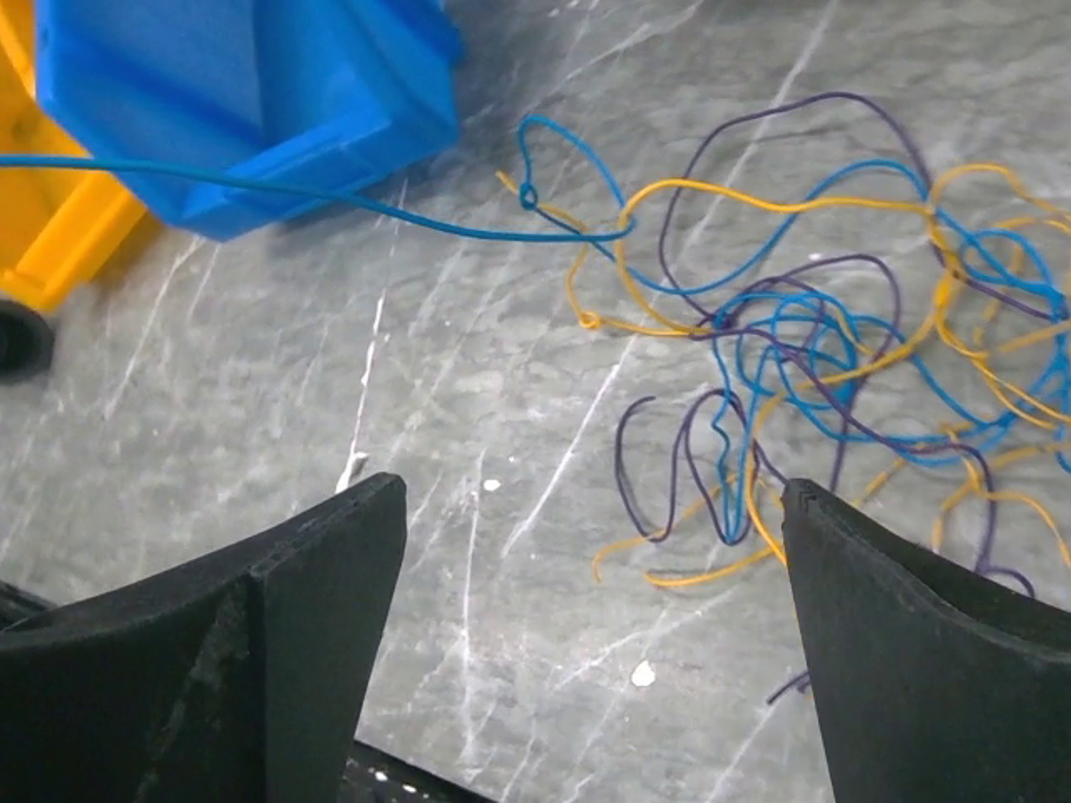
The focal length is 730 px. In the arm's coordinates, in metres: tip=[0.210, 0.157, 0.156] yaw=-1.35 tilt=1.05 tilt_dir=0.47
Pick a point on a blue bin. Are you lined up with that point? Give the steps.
Blue bin: at (278, 91)
Spot straight below the gripper: (759, 490)
Offset right in the image ≈ -0.266 m
Offset up in the image ≈ 0.227 m
Image right, in the arm's axes = (cos(yaw), sin(yaw)) = (cos(-1.35), sin(-1.35)) = (0.219, -0.976)
Image up, in the arm's axes = (-sin(yaw), cos(yaw)) = (0.976, 0.219)
Move = offset right · image right + offset up · image up = -0.266 · (0.219, -0.976) + 0.227 · (0.976, 0.219) = (0.163, 0.309) m
New position = tip + move = (0.210, 0.157) + (0.163, 0.309) = (0.373, 0.466) m
Length of the move = √(0.163² + 0.309²) = 0.349 m
Lined up (within 0.02 m)? 0.349 ≥ 0.02, so no
